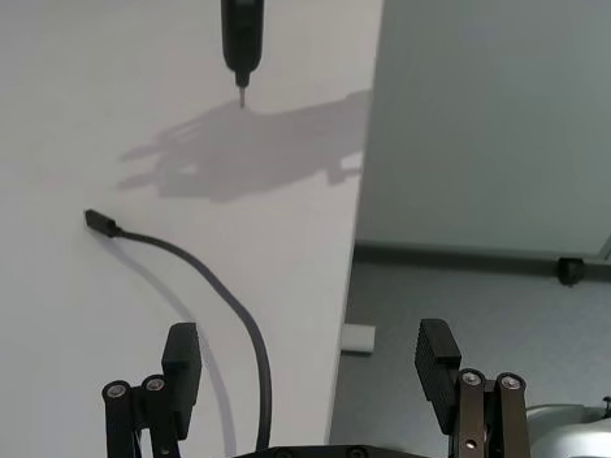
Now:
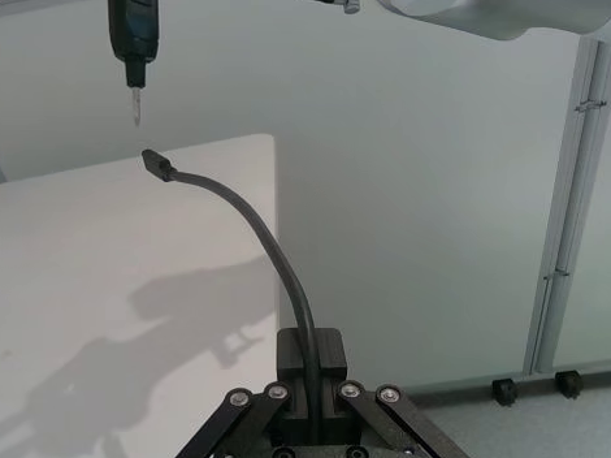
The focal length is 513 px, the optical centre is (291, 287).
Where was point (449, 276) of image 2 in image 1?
[554, 137]
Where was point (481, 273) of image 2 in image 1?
[594, 140]
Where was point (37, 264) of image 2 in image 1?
[79, 57]
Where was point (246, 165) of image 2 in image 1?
out of view
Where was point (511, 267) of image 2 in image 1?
out of view
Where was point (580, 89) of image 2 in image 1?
out of view
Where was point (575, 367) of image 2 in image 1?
out of view
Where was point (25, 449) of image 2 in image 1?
[50, 293]
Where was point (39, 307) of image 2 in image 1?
[78, 116]
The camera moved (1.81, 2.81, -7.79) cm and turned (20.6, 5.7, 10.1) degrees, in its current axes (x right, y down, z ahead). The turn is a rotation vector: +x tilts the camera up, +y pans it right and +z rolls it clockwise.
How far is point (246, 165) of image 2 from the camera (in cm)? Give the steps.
Same point in image 1: out of view, so can't triangulate
Estimated depth ~ 66.3 cm
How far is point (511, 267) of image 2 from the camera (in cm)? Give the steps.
Same point in image 1: out of view, so can't triangulate
Estimated depth ~ 102.7 cm
